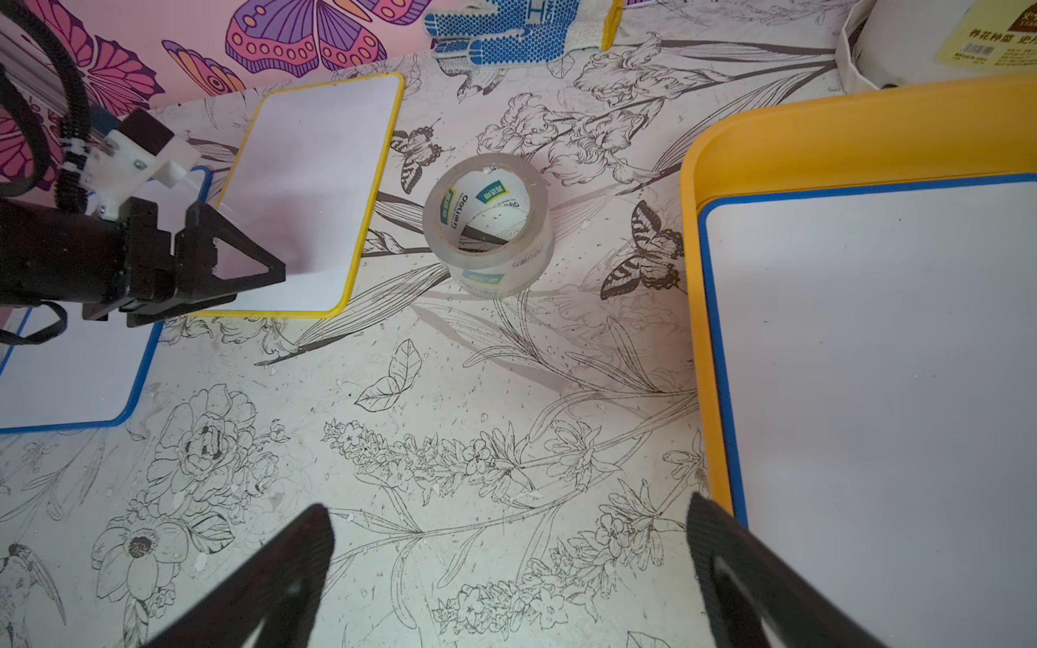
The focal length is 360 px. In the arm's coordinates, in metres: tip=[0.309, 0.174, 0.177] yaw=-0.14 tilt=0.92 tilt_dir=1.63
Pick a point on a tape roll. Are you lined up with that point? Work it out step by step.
Tape roll: at (487, 196)
Where the gripper would land if lowered vertically: (573, 509)
Error right in the picture ≈ -0.060 m
Error up in the picture ≈ 0.238 m
Picture right, in the arm's axes = (cos(yaw), sin(yaw)) = (cos(-0.14), sin(-0.14)) = (0.990, -0.140)
Picture up, in the arm's axes = (-sin(yaw), cos(yaw)) = (0.140, 0.990)
Move = error right × picture right + error up × picture up = -0.060 × (0.990, -0.140) + 0.238 × (0.140, 0.990) = (-0.026, 0.244) m
Target = tip + move = (0.309, 0.174) + (-0.026, 0.244) = (0.283, 0.418) m
Length of the move = √((-0.026)² + 0.244²) = 0.245 m
Lined up (within 0.02 m)? 0.245 ≥ 0.02, so no
